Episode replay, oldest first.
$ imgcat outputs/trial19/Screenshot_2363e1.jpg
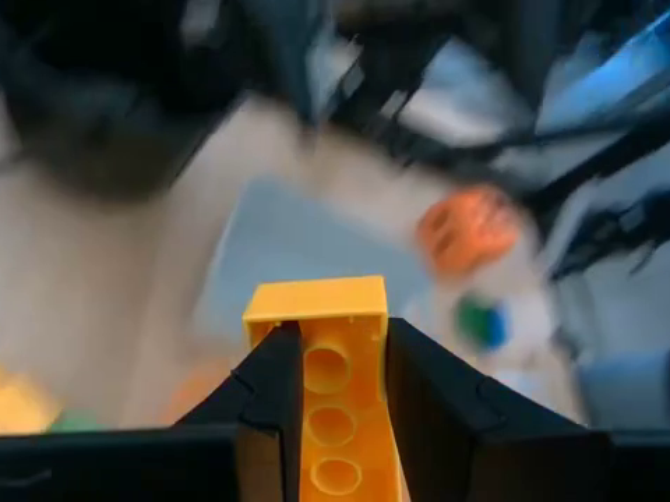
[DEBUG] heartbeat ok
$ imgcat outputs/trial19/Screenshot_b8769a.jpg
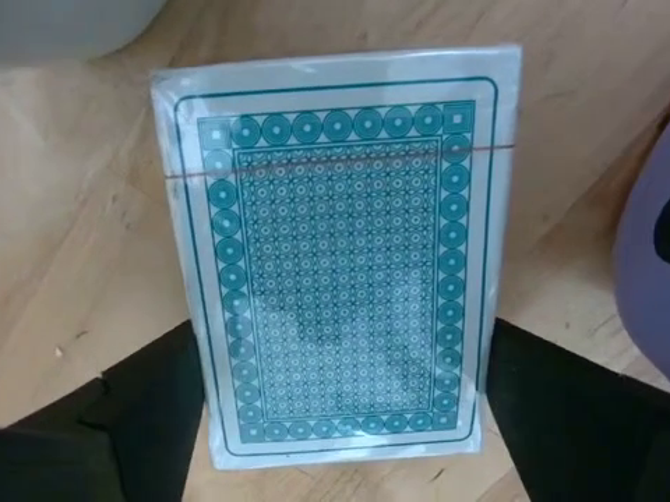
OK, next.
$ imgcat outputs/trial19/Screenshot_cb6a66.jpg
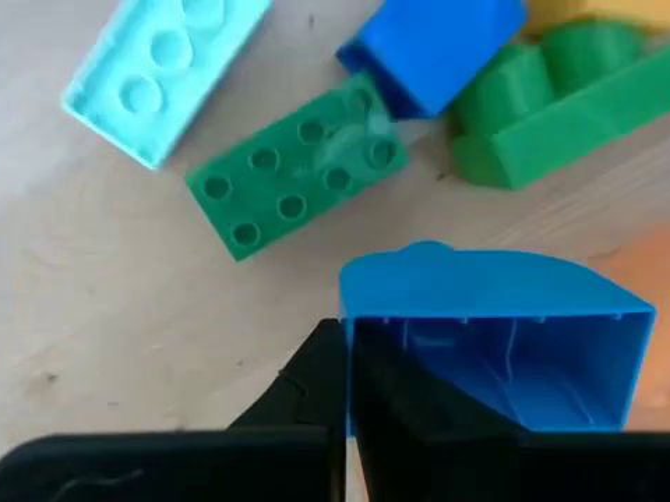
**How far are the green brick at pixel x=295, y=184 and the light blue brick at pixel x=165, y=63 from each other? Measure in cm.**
5.2 centimetres

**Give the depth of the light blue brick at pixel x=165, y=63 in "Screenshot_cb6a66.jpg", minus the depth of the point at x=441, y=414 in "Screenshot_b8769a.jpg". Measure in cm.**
3.2 centimetres

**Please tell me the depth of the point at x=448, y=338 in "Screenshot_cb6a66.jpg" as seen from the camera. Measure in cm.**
12.5 centimetres

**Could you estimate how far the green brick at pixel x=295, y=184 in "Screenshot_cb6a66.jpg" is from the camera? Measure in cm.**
13.8 centimetres

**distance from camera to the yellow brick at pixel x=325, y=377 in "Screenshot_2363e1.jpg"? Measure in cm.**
10.5 centimetres

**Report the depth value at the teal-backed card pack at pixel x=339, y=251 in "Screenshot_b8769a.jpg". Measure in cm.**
8.4 centimetres

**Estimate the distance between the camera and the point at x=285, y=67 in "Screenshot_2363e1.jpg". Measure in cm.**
14.9 centimetres

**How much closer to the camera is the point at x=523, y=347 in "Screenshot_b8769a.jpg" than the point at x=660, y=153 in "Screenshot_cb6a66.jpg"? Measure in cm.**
9.0 centimetres

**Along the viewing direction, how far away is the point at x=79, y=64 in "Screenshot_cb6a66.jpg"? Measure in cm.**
13.3 centimetres

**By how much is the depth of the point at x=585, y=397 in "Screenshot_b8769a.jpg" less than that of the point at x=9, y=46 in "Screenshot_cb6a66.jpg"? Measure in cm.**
5.7 centimetres

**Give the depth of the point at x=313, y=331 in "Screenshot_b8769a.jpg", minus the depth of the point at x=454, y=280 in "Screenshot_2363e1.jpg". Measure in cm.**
-50.0 centimetres

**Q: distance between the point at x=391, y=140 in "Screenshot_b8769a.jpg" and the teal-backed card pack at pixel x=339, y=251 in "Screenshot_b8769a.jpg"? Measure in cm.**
2.2 centimetres

